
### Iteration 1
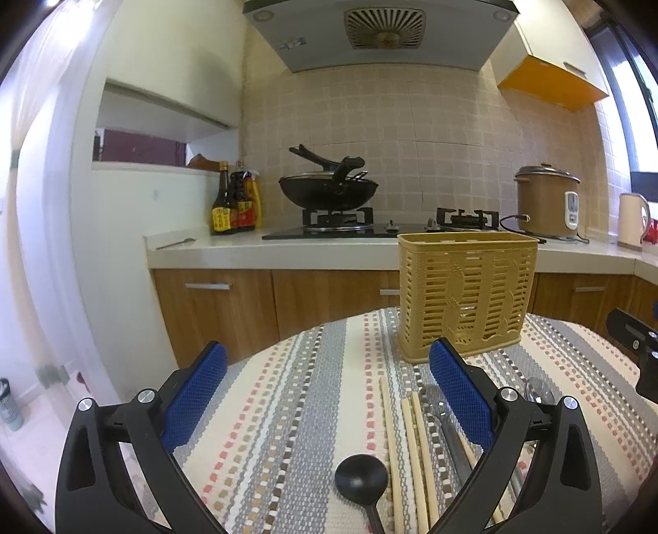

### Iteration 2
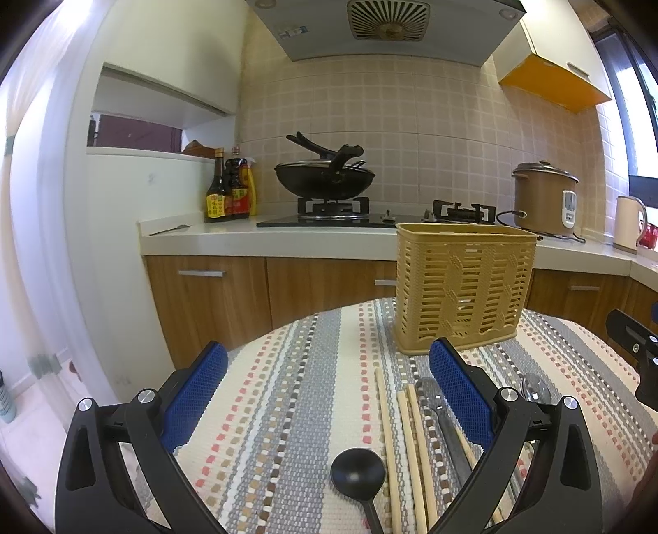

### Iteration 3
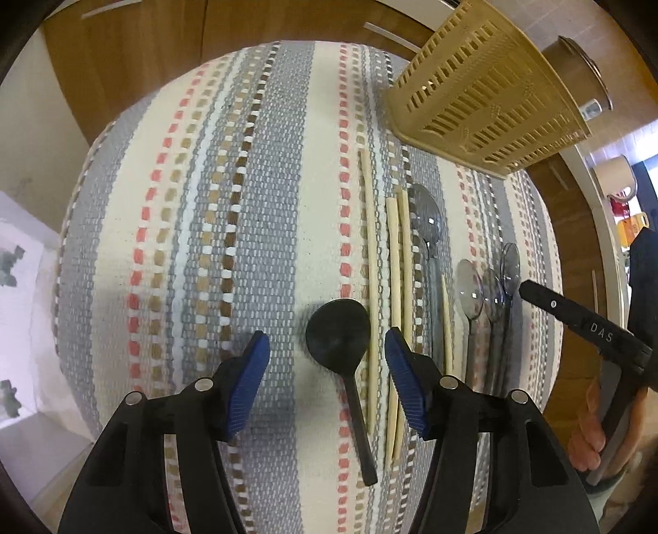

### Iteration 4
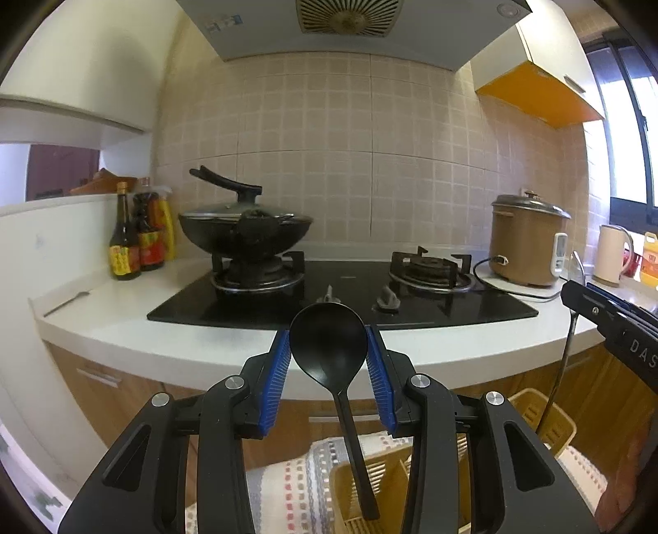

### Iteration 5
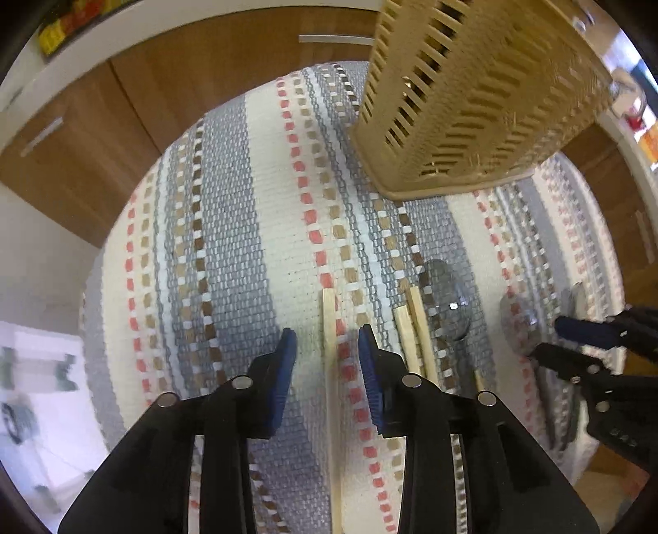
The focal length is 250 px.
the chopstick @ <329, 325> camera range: 0.134 m
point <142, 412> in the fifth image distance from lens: 0.110 m
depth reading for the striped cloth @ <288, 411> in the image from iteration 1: 0.224 m
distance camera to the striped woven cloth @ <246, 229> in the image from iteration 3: 0.139 m
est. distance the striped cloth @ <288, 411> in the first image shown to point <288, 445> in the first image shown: 0.045 m
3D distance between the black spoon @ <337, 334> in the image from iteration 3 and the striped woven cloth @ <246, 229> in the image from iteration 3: 0.078 m
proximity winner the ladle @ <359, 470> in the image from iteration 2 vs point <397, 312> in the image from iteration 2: the ladle @ <359, 470> in the image from iteration 2
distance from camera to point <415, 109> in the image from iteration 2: 0.864 m
